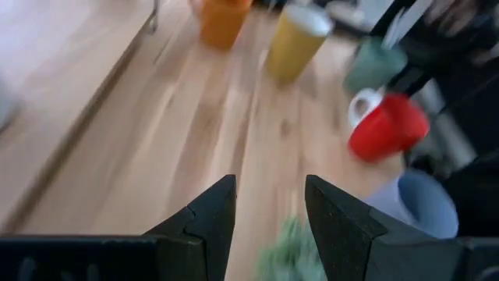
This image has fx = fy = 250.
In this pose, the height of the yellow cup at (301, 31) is 119 millimeters.
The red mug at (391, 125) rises 106 millimeters from the work surface.
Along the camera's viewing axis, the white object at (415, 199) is 342 millimeters out.
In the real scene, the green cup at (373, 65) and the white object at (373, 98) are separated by 117 millimeters, point to point.
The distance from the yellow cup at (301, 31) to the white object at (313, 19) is 50 millimeters.
